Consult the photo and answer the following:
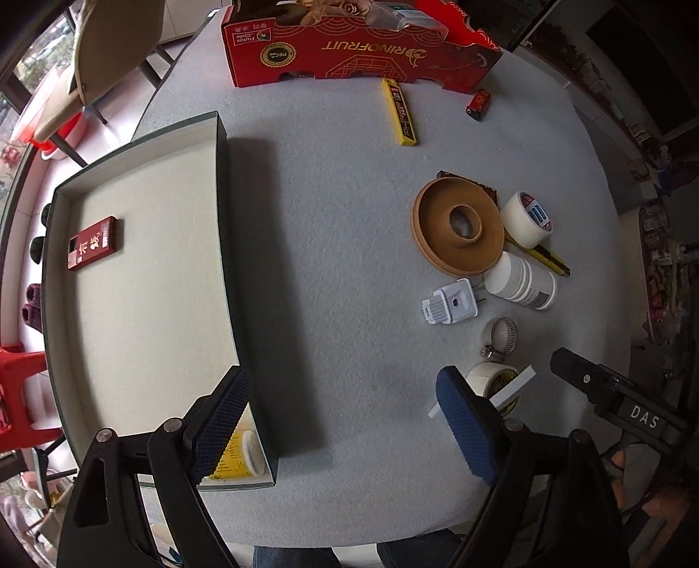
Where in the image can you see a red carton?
[358, 44]

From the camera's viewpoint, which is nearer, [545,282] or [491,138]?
[545,282]

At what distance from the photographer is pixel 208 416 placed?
0.244 feet

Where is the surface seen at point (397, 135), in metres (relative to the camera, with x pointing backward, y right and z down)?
(-0.221, 0.053, -0.157)

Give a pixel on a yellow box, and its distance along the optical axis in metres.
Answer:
[400, 112], 0.216 metres

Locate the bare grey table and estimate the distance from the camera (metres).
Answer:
[341,262], 0.203 metres

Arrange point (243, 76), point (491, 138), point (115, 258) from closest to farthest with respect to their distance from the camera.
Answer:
point (115, 258), point (243, 76), point (491, 138)

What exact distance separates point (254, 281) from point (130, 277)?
11.2 centimetres

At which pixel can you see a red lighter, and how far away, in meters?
(479, 103), 0.236 meters

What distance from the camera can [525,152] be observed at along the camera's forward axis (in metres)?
0.25

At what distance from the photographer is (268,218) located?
19.7 centimetres

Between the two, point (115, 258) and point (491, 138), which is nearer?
point (115, 258)

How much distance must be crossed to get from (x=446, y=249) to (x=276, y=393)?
0.561 ft

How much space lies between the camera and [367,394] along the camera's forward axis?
19.6 cm

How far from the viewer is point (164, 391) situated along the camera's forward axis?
16.9 centimetres

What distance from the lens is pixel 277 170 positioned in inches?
7.96

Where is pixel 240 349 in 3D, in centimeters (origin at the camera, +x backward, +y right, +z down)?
(-16.5, -6.7, 3.4)

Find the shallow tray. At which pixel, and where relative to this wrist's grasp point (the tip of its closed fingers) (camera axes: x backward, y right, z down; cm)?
[223,219], offset (-4.0, -8.4, -9.0)

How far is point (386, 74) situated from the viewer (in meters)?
0.22

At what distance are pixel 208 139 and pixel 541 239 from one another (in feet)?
1.06

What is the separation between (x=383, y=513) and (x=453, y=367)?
186mm

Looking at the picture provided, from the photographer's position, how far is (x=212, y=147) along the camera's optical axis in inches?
7.45

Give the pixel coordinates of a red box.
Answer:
(92,244)
